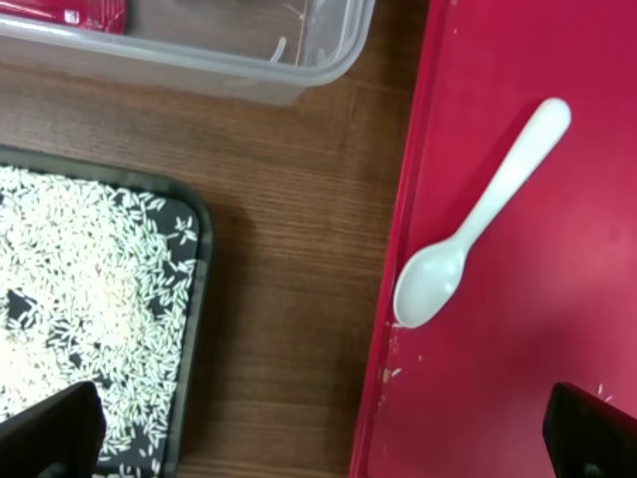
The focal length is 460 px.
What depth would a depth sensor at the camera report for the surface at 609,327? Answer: About 28.9 cm.
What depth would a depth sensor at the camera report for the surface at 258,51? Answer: About 24.1 cm.
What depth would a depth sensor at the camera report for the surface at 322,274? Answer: About 25.9 cm.
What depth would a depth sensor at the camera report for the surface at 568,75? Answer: About 27.0 cm.
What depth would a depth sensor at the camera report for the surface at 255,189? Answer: About 24.8 cm.
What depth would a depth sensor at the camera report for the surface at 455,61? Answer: About 25.8 cm.
